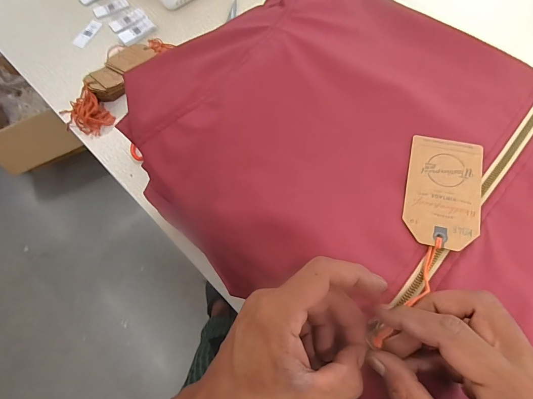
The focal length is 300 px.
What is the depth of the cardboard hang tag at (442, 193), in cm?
25.9
